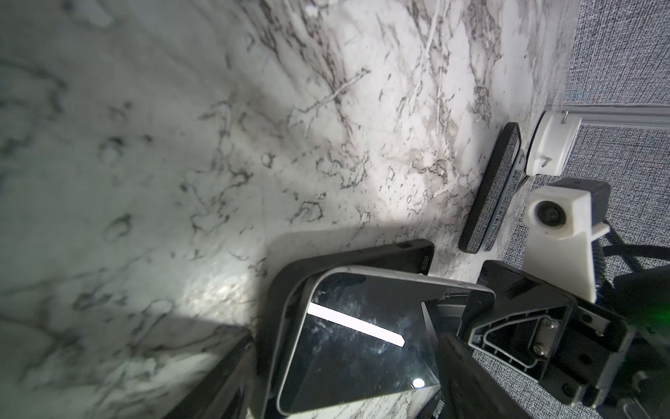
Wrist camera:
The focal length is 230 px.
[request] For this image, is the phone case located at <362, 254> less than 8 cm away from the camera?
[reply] No.
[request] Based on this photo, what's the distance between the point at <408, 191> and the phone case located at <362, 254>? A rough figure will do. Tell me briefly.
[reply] Best guess: 6 cm.
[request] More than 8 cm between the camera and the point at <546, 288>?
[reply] Yes.
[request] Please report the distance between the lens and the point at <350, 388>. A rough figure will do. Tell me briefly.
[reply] Estimated at 12 cm.
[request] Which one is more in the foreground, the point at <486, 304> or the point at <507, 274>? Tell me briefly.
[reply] The point at <486, 304> is closest.
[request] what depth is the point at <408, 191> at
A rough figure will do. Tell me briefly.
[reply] Approximately 16 cm.
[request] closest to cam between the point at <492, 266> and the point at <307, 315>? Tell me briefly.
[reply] Pretty sure it's the point at <307, 315>.
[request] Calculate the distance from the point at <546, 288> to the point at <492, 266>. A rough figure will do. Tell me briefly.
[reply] The distance is about 4 cm.
